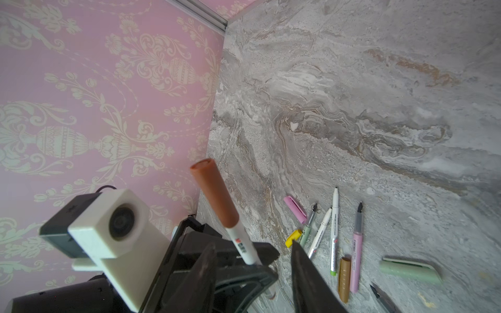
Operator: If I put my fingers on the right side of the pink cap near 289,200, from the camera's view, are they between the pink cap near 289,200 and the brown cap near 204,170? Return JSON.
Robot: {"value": "no"}
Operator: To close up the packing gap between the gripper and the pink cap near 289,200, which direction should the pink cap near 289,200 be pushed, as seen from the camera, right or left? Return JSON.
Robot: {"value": "left"}
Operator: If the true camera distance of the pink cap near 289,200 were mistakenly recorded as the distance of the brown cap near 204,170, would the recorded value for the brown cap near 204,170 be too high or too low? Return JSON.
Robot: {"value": "too high"}
